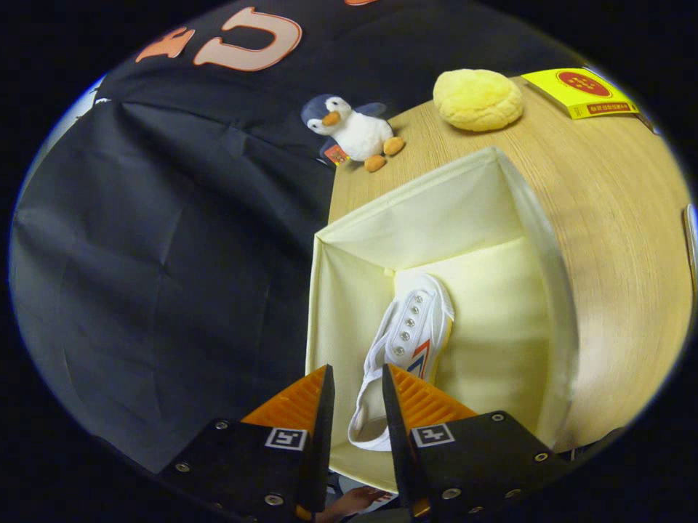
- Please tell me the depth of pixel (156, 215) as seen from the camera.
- 55.4 cm
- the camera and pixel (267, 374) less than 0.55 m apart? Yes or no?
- no
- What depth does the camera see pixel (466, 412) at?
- 7.2 cm
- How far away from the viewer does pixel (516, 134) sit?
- 25.8 cm
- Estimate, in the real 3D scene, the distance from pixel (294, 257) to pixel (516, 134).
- 84.6 cm
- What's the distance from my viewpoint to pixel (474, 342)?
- 22.6 cm
